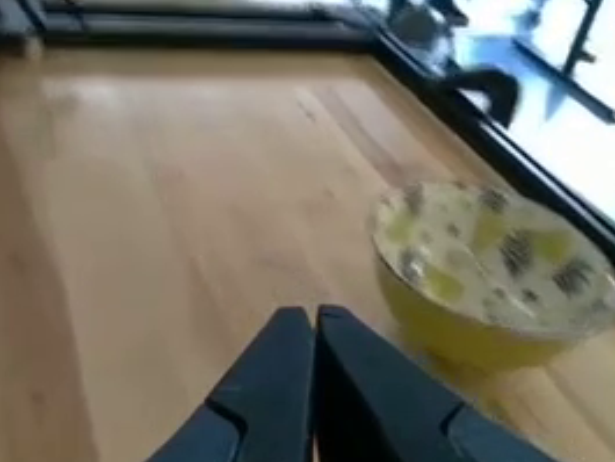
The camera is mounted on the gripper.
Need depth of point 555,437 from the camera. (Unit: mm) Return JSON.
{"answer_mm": 355}
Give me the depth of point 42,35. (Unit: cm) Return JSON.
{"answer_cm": 58.3}
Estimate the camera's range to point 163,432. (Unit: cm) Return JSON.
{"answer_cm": 30.8}
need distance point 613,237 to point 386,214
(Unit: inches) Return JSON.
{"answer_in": 7.1}
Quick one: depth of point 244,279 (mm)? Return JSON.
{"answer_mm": 401}
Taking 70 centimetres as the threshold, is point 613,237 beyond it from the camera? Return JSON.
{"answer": false}
